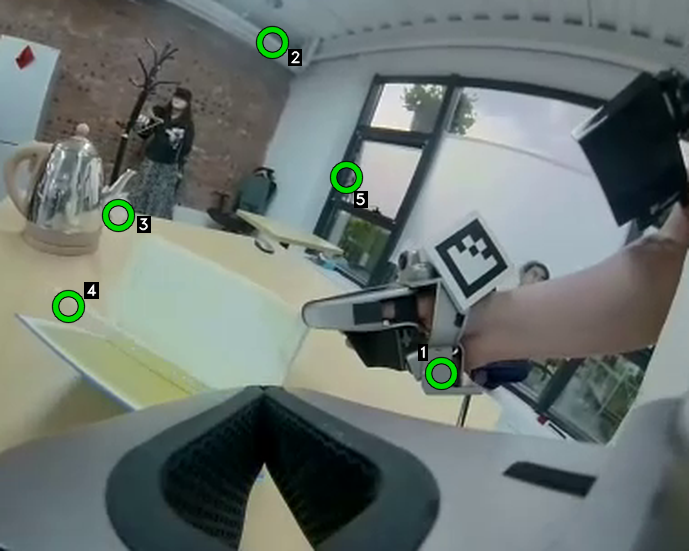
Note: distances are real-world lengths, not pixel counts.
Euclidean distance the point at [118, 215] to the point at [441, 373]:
31.4 inches
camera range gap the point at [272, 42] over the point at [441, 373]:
89.5 inches
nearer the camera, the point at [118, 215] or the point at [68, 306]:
the point at [68, 306]
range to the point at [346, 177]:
115.2 inches
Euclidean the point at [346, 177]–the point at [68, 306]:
115.4 inches
